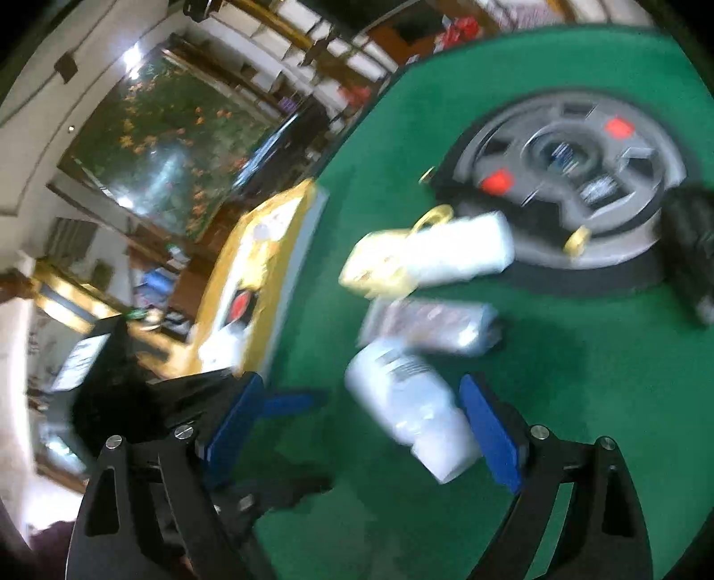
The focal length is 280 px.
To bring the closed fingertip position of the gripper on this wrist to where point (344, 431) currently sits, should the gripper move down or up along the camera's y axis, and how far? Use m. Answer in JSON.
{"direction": "down", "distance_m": 0.042}

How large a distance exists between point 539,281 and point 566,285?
1.5 centimetres

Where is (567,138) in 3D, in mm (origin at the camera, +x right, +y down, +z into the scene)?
(142, -113, 120)

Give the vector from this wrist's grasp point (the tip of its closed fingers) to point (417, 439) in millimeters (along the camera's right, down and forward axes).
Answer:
(24, 19, -26)

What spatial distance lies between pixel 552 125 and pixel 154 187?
119.62 inches

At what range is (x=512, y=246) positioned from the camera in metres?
0.131

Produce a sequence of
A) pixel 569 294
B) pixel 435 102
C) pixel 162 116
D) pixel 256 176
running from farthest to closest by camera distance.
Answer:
1. pixel 162 116
2. pixel 256 176
3. pixel 435 102
4. pixel 569 294

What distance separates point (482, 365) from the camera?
0.119 metres

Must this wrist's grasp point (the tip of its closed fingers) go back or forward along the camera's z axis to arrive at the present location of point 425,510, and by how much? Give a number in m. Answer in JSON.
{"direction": "back", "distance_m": 0.029}

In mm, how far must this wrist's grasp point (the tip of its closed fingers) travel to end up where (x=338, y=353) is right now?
69

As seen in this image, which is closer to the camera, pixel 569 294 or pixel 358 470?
pixel 569 294

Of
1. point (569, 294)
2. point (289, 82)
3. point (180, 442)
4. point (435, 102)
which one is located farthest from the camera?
point (289, 82)

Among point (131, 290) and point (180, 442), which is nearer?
point (180, 442)

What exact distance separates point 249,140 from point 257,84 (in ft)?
2.495

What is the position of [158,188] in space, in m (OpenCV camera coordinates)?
(-1.973, -1.162, 2.038)

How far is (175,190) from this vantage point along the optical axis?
214.7cm

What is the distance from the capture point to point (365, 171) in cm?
30.0

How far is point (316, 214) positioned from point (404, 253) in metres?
0.202

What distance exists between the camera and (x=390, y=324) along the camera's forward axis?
15.9cm

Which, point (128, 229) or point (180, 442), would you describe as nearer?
point (180, 442)

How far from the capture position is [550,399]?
88 mm

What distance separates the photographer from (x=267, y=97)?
2.347 meters

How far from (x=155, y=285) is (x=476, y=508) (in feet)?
9.351

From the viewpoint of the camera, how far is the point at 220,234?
2450 mm

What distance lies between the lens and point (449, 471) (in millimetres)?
91

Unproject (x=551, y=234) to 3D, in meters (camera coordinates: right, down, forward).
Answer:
(0.101, -0.037, 0.115)

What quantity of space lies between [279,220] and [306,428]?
0.273m
